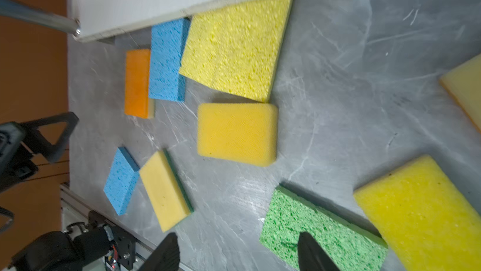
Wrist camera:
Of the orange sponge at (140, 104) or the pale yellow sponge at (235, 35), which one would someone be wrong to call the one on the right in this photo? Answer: The orange sponge.
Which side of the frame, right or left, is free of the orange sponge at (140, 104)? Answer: Right.
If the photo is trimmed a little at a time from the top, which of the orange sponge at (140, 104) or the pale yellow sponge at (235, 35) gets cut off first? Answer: The pale yellow sponge.
